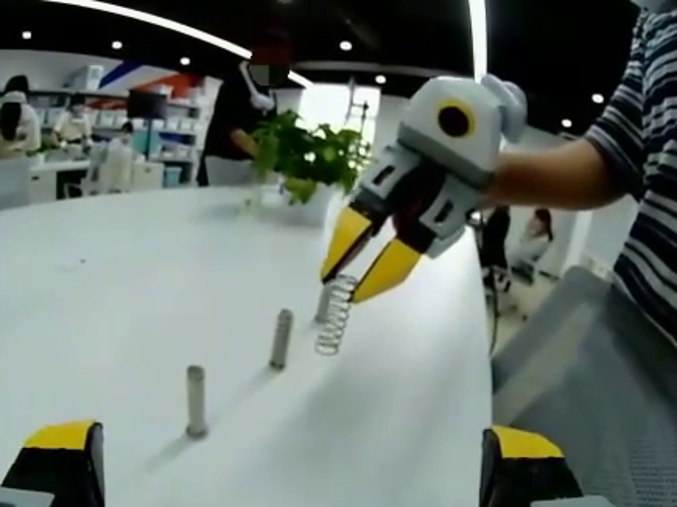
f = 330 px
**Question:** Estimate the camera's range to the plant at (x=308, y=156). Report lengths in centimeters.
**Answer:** The depth is 89.9 cm.

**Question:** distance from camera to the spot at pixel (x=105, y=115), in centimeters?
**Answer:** About 368.3 cm from the camera.

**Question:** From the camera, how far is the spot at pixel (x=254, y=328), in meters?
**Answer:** 0.351 m.

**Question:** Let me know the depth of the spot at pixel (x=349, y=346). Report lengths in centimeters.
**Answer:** The camera is 35.9 cm from the spot at pixel (x=349, y=346).

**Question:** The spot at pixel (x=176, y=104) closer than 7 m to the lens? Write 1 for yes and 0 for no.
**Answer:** 1

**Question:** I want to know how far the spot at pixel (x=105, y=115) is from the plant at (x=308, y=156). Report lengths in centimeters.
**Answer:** That's roughly 469.2 cm.

